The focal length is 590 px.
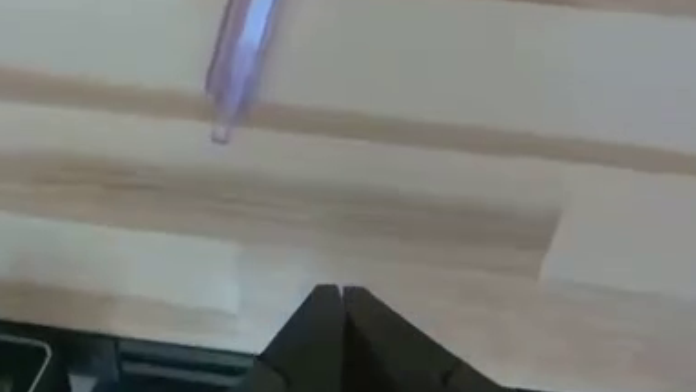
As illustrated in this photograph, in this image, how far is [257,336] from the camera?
0.226 m

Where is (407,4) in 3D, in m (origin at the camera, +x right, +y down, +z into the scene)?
(0.015, -0.050, 0.158)

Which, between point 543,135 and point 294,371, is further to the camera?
point 543,135

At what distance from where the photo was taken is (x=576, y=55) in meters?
0.165

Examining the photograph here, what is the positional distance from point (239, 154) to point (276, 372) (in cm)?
12.1

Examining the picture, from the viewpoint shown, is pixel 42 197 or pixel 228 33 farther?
pixel 42 197

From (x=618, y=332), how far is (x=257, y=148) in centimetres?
14.3

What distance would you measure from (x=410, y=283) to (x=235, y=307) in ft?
0.213

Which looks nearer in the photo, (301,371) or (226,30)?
(301,371)

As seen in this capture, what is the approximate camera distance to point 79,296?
0.218 meters

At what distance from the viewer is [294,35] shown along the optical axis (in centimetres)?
16.3

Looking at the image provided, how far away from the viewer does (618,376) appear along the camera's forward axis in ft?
0.755

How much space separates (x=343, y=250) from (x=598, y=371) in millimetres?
108

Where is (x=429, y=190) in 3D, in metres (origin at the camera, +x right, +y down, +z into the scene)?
(0.024, -0.002, 0.188)

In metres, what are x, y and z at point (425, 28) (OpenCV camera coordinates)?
(0.020, -0.045, 0.161)

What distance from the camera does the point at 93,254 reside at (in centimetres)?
20.6

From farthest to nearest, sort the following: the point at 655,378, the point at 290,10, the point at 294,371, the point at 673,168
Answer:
the point at 655,378, the point at 673,168, the point at 290,10, the point at 294,371

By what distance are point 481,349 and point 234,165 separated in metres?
0.115

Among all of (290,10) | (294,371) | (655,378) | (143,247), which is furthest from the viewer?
(655,378)

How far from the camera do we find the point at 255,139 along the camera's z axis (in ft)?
0.591

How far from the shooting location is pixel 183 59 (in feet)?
0.547

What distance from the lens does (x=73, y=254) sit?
0.207 meters
